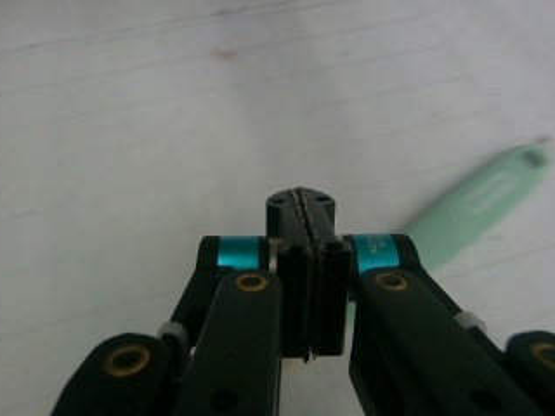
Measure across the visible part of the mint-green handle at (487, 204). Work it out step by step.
Real size: about 1.9 cm
Opposite edges: (466, 177), (499, 220)
Apparent size = sqrt((499 - 466)^2 + (220 - 177)^2) = 54 px
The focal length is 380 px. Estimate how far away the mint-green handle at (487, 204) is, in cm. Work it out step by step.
Distance = focal length * real size / apparent size = 380 * 1.9 / 54 = 13.4 cm
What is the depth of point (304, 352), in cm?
7.6
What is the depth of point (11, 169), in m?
0.137
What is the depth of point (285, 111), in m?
0.152
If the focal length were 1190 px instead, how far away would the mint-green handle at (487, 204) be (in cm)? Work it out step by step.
Distance = focal length * real size / apparent size = 1190 * 1.9 / 54 = 41.9 cm
